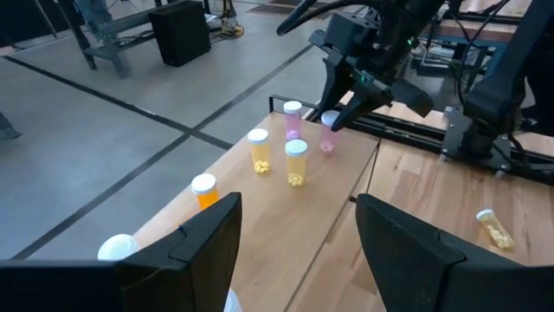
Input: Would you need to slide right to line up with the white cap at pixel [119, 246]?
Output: No.
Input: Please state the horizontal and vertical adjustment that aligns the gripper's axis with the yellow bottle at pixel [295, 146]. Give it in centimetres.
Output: Right by 0.9 cm, down by 4.8 cm.
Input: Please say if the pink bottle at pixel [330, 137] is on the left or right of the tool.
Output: Right.
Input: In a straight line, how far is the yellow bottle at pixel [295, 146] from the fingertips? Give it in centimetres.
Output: 23.4 cm.
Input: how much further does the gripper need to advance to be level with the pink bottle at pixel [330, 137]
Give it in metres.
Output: 0.306 m.
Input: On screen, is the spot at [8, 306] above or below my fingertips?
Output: Below.
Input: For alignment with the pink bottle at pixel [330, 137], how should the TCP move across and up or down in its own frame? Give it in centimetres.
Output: Right by 6.5 cm, down by 5.7 cm.
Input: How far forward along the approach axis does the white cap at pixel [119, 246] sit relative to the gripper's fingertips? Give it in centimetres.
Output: 11.0 cm.
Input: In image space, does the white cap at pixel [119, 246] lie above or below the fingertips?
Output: Below.
